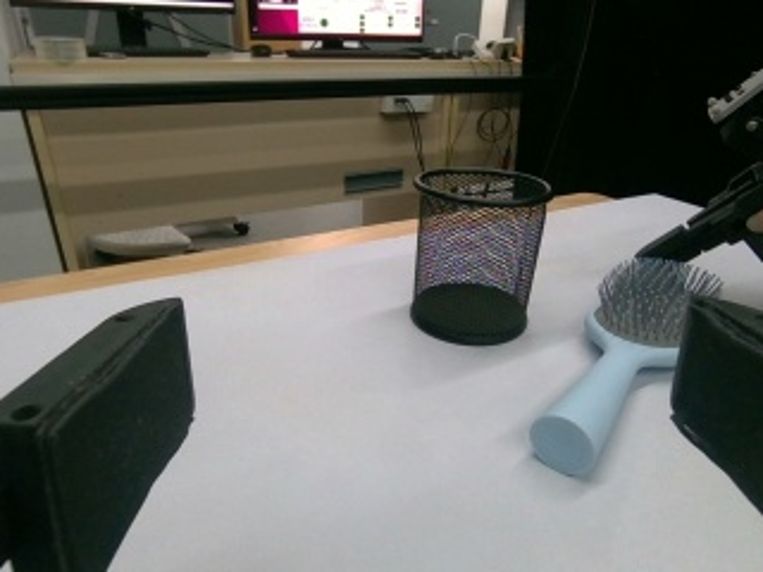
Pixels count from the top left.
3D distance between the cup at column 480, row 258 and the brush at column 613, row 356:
9.4 centimeters
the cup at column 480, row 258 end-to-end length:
12.6 centimeters
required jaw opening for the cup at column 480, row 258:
7.8 centimeters
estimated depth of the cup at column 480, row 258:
31.9 centimeters
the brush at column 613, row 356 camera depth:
29.3 centimeters
